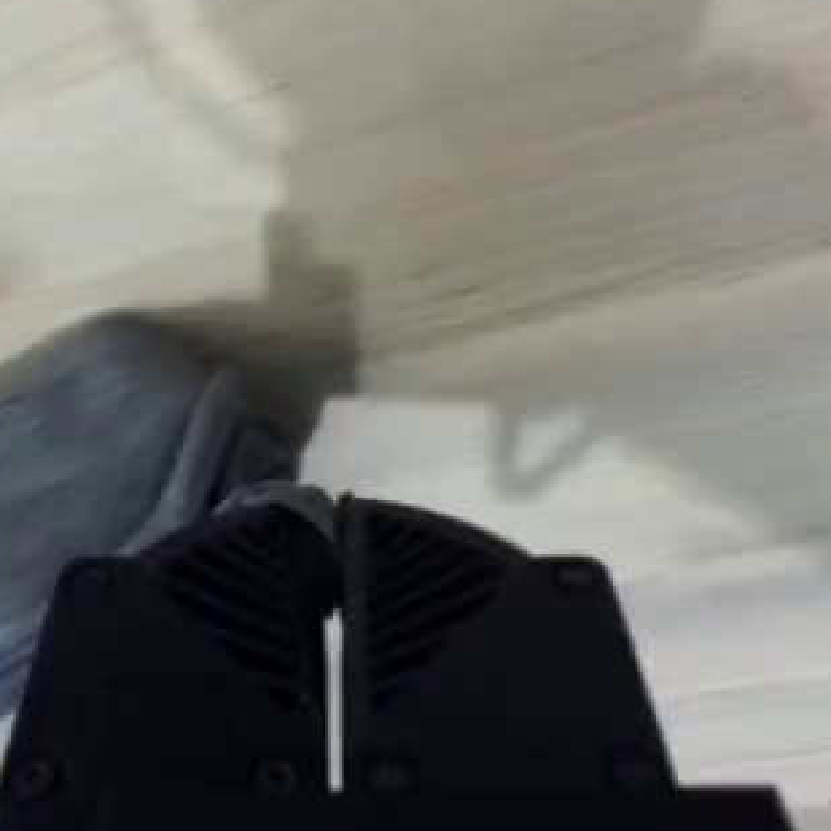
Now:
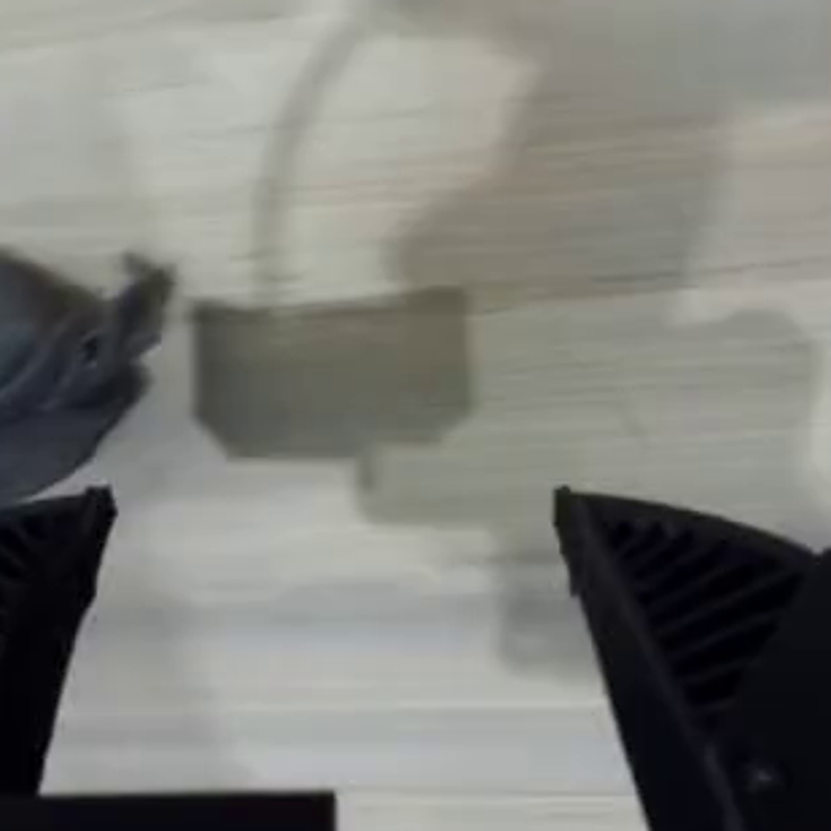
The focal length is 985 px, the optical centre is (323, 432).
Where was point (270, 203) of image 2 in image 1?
[430, 206]
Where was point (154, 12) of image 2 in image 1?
[236, 0]
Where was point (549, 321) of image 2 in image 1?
[812, 278]
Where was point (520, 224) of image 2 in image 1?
[765, 169]
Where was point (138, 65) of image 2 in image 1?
[230, 74]
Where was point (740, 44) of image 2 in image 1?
out of view
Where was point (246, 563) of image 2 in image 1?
hidden
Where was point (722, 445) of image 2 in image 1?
out of view
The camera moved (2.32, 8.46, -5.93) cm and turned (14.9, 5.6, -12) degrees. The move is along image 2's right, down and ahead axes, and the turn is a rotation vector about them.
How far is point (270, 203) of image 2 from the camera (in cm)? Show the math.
Match in image 1: (430, 206)
Lens distortion: small
Corrected for the turn = (430, 206) rotated by (-14.9, -5.6, 12) degrees = (349, 481)
Disparity in y = 481 − 203 = 278 px
Pixels from centre = 481 − 432 = 49 px
Depth = (focal length × move down − pixels from centre × move ahead) / disparity = (985 × 8.46 − 49 × (-5.93)) / 278 = (8333.1 − (-290.57)) / 278 = 8623.67 / 278 = 31.0 cm
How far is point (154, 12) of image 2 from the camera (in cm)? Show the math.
Match in image 1: (236, 0)
Lens distortion: small
Corrected for the turn = (236, 0) rotated by (-14.9, -5.6, 12) degrees = (209, 258)
Disparity in y = 258 − 12 = 246 px
Pixels from centre = 258 − 432 = -174 px
Depth = (focal length × move down − pixels from centre × move ahead) / disparity = (985 × 8.46 − (-174) × (-5.93)) / 246 = (8333.1 − 1031.82) / 246 = 7301.28 / 246 = 29.7 cm
